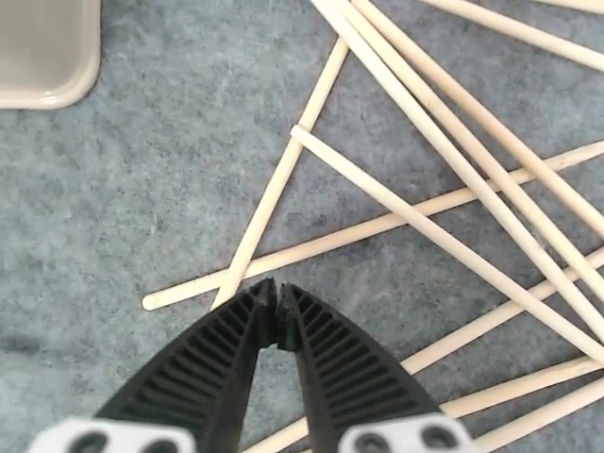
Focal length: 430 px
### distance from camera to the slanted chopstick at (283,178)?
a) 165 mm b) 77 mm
a)

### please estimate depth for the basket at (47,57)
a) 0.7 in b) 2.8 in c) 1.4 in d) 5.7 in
d)

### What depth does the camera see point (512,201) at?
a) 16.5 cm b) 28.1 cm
a)

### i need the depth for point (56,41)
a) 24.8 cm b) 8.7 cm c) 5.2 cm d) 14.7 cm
d)

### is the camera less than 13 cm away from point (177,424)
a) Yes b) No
a)

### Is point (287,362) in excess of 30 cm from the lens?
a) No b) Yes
a)

